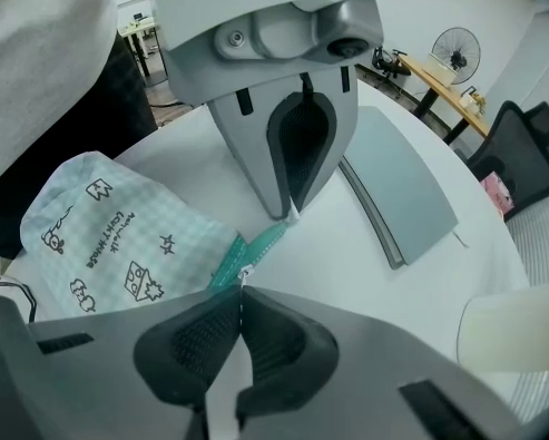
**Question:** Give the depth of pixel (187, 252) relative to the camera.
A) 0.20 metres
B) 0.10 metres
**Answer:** B

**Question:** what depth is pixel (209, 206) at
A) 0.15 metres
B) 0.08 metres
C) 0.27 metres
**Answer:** A

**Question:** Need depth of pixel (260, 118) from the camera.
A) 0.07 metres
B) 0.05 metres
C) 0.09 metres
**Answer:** C

